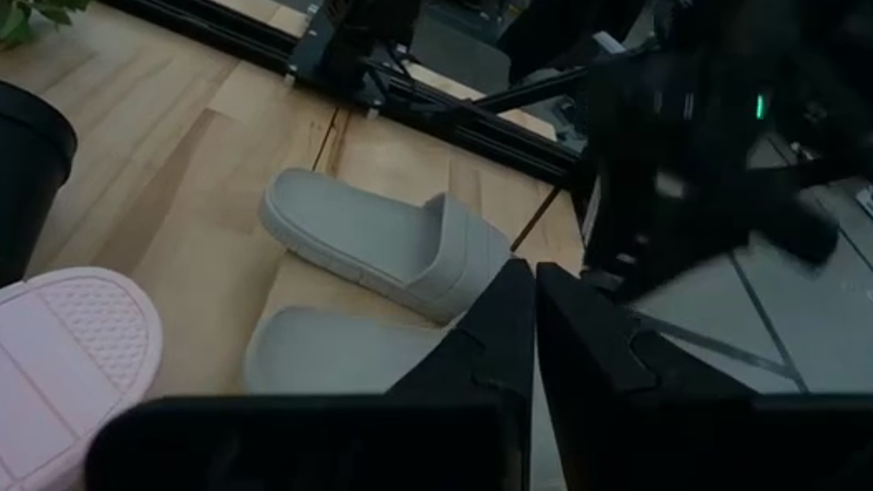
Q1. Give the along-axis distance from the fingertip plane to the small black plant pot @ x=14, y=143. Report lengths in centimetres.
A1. About 21.1cm, forward only.

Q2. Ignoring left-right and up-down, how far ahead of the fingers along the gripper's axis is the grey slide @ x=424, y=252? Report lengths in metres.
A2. Estimated 0.296m.

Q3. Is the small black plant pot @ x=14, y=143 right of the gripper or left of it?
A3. From what I can see, left.

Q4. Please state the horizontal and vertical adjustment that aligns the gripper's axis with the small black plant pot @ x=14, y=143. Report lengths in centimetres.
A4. It's 29.2cm left and 2.3cm down.

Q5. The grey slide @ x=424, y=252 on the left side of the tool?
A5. yes

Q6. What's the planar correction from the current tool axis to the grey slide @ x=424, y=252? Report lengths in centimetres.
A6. The gripper should go 6.0cm left and 13.5cm down.

